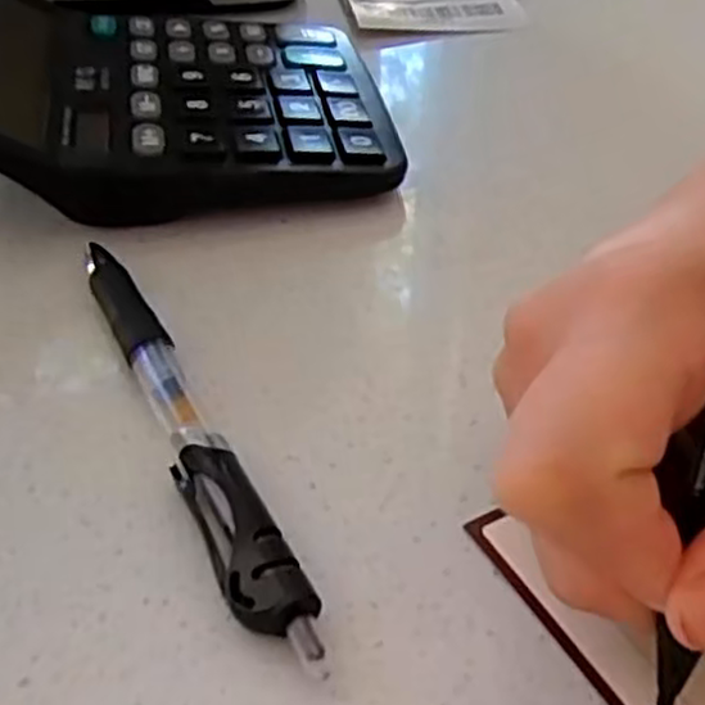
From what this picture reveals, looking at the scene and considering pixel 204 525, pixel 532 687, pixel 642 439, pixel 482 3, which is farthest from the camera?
pixel 482 3

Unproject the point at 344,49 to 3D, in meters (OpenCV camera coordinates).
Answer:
(-0.003, -0.116, 0.349)

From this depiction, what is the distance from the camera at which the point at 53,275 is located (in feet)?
0.880

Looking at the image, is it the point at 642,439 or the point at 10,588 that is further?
the point at 10,588

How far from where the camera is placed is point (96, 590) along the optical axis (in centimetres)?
19.3

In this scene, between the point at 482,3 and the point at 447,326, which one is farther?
the point at 482,3

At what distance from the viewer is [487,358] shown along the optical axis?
0.796 ft

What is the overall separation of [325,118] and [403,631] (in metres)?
0.177

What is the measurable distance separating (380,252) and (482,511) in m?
0.101

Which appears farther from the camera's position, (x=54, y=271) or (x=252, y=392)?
(x=54, y=271)

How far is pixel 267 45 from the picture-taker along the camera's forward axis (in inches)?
13.32

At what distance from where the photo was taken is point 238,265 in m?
0.274

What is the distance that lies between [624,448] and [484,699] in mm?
65

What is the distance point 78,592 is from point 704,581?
0.398 feet

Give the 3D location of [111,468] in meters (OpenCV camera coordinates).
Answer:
(-0.057, 0.027, 0.217)

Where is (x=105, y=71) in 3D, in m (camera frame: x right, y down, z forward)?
(-0.083, -0.095, 0.308)

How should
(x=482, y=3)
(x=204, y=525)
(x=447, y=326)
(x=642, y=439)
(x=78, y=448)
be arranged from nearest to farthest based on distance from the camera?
1. (x=642, y=439)
2. (x=204, y=525)
3. (x=78, y=448)
4. (x=447, y=326)
5. (x=482, y=3)

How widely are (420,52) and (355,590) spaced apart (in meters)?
0.266

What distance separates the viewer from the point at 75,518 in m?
0.205

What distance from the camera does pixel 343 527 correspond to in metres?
0.204

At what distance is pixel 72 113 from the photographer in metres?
0.284

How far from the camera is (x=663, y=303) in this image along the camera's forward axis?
15.3 cm
